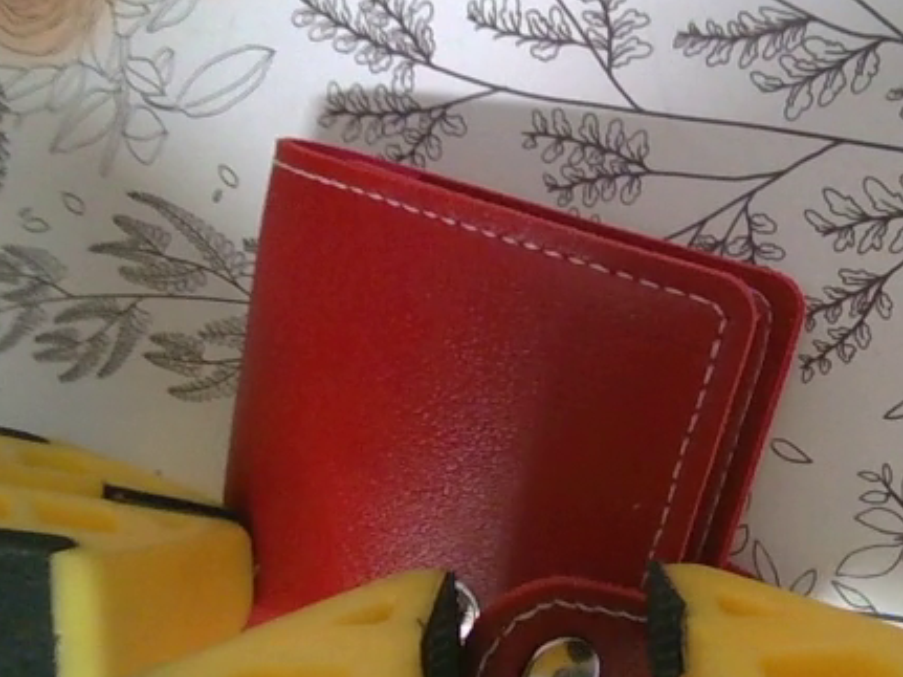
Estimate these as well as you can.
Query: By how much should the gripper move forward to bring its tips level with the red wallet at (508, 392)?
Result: 1.6cm
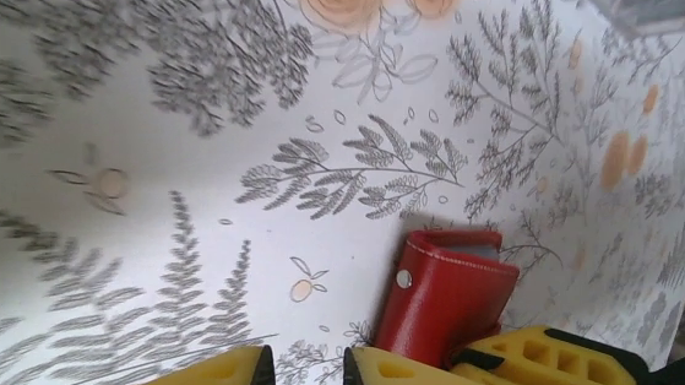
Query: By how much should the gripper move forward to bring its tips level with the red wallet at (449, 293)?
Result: 8.1cm
